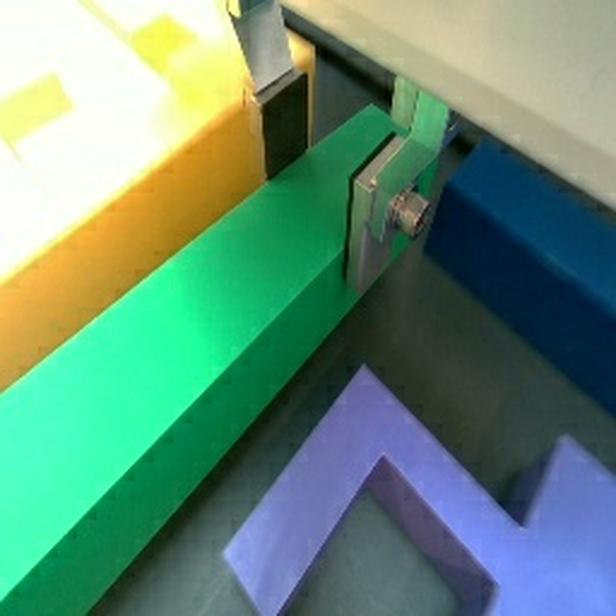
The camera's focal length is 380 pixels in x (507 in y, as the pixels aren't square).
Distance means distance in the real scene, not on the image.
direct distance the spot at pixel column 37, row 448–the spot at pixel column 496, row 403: 170mm
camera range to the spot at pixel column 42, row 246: 128mm
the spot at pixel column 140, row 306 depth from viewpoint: 121mm
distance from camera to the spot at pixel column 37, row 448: 97mm
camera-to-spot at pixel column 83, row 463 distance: 96mm
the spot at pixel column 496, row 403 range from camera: 166mm
